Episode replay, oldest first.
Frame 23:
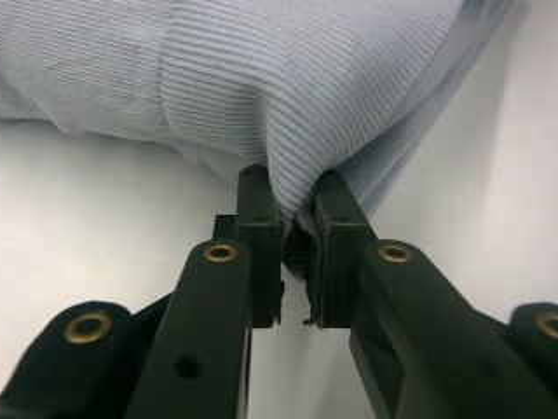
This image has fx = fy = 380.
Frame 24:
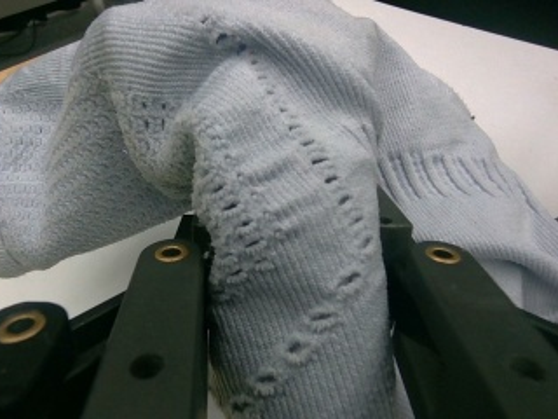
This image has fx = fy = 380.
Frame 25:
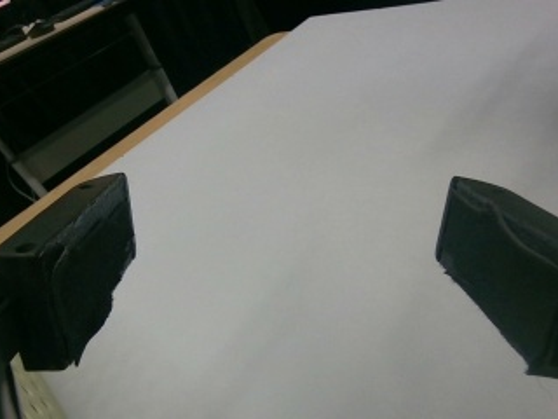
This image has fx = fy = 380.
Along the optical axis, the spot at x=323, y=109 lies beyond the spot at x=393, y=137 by 7.2 cm.
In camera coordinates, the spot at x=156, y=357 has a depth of 21.8 cm.
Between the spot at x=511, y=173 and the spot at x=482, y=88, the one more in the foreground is the spot at x=511, y=173.
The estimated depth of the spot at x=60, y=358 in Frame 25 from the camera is 6.8 cm.
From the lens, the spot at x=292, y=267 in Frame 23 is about 9.8 cm away.
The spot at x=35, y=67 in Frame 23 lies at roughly 11.2 cm from the camera.
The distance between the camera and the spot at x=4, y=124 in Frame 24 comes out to 11.5 cm.
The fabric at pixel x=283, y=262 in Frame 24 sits 7.1 cm from the camera.
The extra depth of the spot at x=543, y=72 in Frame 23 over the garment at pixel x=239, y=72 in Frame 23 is 5.4 cm.
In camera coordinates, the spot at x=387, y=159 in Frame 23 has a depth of 11.7 cm.
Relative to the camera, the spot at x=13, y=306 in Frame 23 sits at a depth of 12.3 cm.
